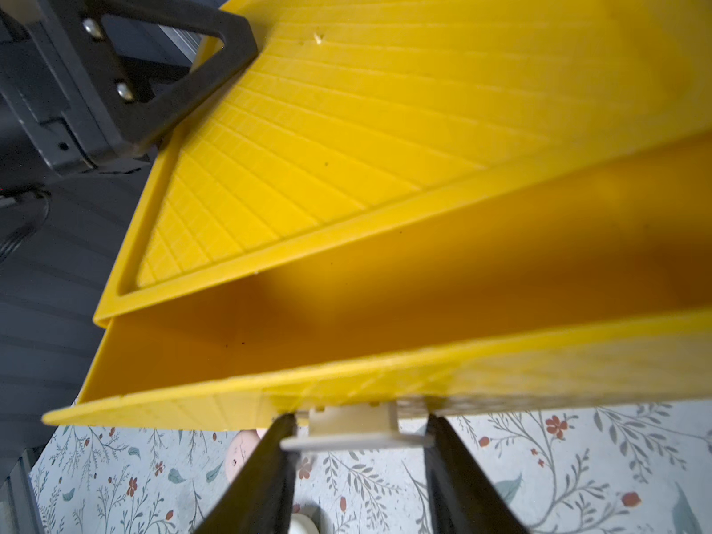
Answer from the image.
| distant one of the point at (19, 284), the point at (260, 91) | The point at (19, 284). |
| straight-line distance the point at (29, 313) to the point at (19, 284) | 5 centimetres. |
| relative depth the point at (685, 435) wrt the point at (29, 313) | -30 centimetres. |
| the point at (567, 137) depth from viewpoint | 5 centimetres. |
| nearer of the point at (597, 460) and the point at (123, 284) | The point at (123, 284). |
